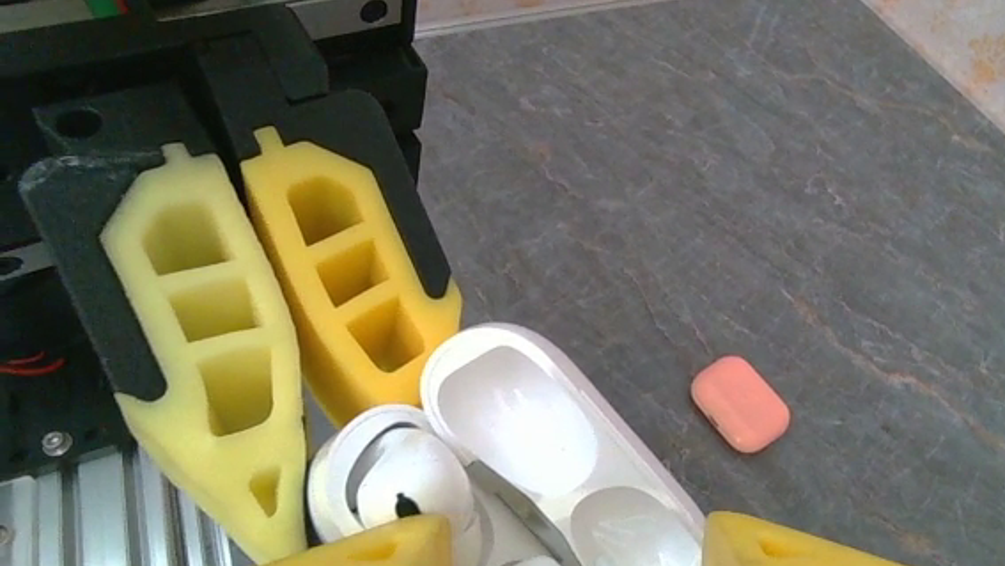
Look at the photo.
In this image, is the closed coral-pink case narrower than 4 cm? No.
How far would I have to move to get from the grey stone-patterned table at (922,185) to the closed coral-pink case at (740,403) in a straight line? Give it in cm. 30.3
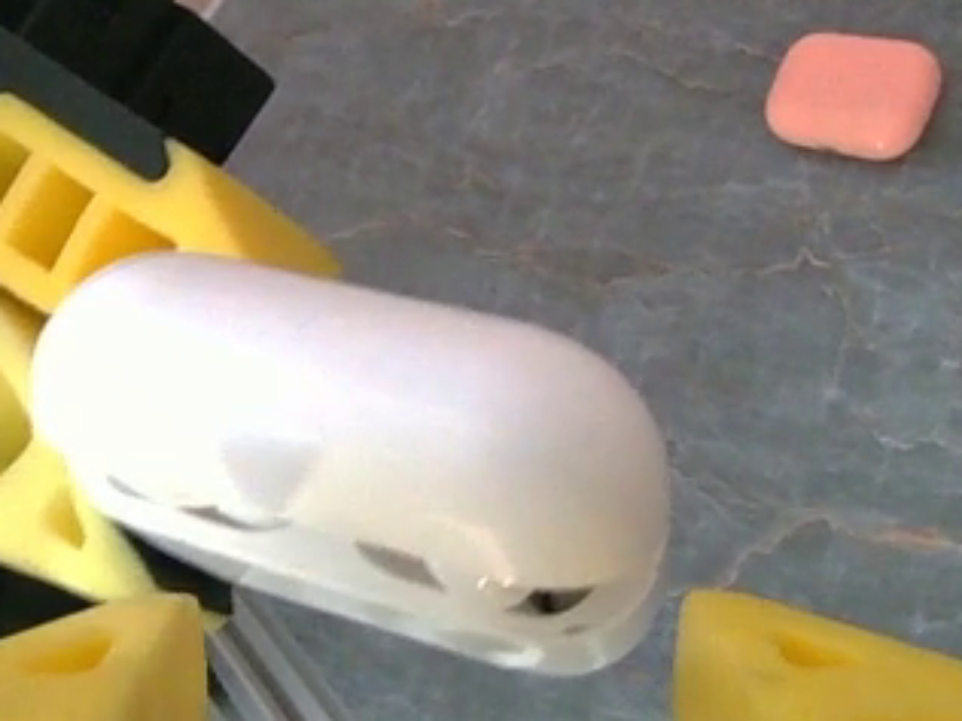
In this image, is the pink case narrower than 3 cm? No.
